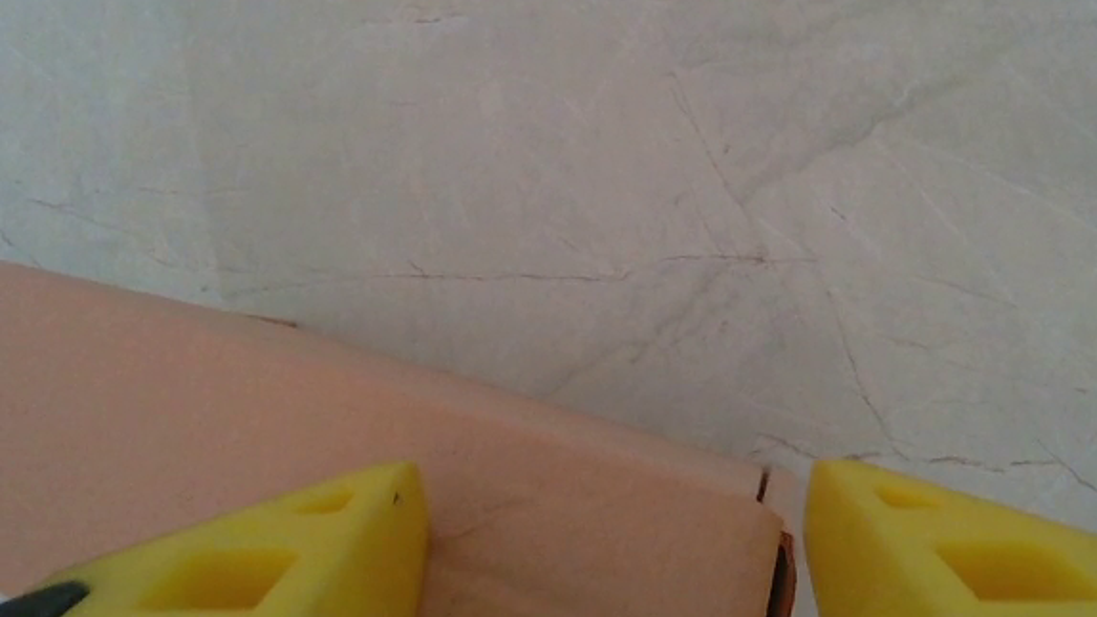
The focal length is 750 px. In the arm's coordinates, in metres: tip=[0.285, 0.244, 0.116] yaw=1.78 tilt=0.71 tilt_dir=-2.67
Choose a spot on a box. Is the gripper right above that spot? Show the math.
Box: pixel (597, 545)
Where the gripper would land: (617, 499)
Gap right in the image ~ -0.003 m
Gap up in the image ~ -0.005 m
Image right, in the arm's axes = (cos(yaw), sin(yaw)) = (cos(1.78), sin(1.78)) = (-0.208, 0.978)
Image up, in the arm's axes = (-sin(yaw), cos(yaw)) = (-0.978, -0.208)
Move = gap right * image right + gap up * image up = -0.003 * (-0.208, 0.978) + (-0.005) * (-0.978, -0.208) = (0.006, -0.002) m
Target = tip + move = (0.285, 0.244) + (0.006, -0.002) = (0.291, 0.242) m
Distance to move = sqrt(0.006**2 + (-0.002)**2) = 0.006 m
Lined up (within 0.02 m)? 0.006 < 0.02, so yes
